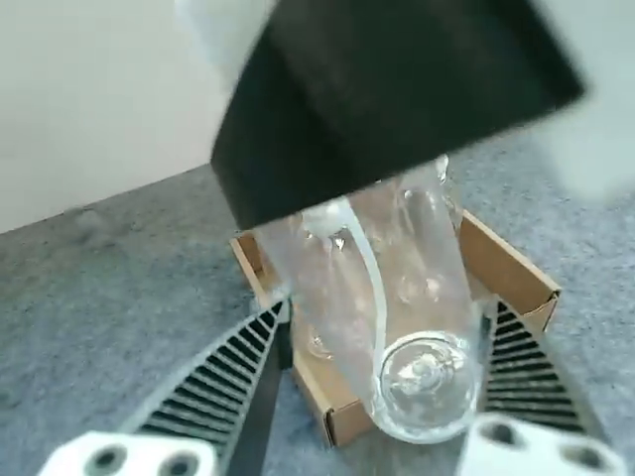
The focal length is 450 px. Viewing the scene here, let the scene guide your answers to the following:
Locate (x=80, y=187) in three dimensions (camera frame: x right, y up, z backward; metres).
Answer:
(-0.222, 0.047, -0.425)

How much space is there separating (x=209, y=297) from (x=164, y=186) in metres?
0.166

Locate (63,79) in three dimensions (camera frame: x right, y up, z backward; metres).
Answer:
(-0.207, 0.129, -0.367)

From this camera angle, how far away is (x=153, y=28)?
374mm

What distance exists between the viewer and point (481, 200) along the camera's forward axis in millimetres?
377

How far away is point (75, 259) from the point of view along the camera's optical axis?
37.7cm

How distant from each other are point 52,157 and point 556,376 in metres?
0.430

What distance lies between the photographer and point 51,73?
1.185ft

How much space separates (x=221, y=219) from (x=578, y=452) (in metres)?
0.352

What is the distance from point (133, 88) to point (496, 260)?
33.0 centimetres

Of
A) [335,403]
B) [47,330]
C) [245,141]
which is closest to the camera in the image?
[245,141]

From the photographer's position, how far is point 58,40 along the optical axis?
35.0cm

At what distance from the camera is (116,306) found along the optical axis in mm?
332

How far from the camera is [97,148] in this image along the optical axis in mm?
411

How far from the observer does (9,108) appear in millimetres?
362

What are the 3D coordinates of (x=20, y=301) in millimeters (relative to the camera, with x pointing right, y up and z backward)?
(-229, -50, -347)

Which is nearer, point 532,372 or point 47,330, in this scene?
point 532,372

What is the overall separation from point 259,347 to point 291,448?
15.7 centimetres

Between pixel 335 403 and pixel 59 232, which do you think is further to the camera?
pixel 59 232

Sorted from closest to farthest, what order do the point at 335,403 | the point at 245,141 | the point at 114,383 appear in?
the point at 245,141
the point at 335,403
the point at 114,383

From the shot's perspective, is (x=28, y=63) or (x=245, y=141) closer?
(x=245, y=141)

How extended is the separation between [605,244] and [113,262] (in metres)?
0.379

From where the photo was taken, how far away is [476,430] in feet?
0.244
